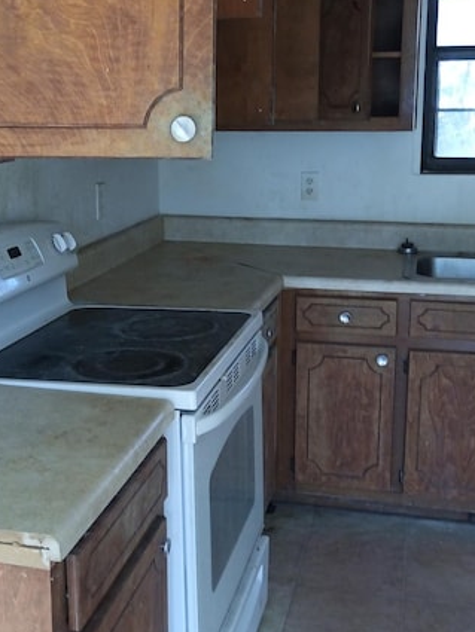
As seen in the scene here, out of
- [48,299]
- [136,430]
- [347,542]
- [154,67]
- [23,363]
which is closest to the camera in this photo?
[154,67]

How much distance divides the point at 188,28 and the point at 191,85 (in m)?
0.07

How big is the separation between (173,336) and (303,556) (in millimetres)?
1095

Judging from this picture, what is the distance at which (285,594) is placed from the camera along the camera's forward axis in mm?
2655

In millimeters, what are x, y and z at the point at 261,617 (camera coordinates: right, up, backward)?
(64, -849, -2516)

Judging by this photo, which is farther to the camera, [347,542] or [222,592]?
[347,542]

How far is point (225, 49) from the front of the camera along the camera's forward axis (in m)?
2.96

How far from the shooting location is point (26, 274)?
2.09 m

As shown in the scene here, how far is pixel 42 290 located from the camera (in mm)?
2245

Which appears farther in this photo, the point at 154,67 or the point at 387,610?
the point at 387,610

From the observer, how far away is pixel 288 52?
300cm

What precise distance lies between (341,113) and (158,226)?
2.88 ft

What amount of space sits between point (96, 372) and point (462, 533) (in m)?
1.73

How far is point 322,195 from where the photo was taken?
3.47 meters

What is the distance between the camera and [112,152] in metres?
1.21

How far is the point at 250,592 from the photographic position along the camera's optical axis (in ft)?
7.54

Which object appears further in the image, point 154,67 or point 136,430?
point 136,430

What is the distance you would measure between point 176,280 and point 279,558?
951 mm

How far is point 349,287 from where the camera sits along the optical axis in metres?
2.91

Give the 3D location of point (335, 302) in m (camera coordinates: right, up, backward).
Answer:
(0.32, 0.05, -2.94)

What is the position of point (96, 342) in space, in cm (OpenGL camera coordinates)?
(-34, -6, -207)

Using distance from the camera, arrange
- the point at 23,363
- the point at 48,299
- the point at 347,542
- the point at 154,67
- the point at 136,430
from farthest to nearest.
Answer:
the point at 347,542
the point at 48,299
the point at 23,363
the point at 136,430
the point at 154,67

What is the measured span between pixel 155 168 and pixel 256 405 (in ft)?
4.81
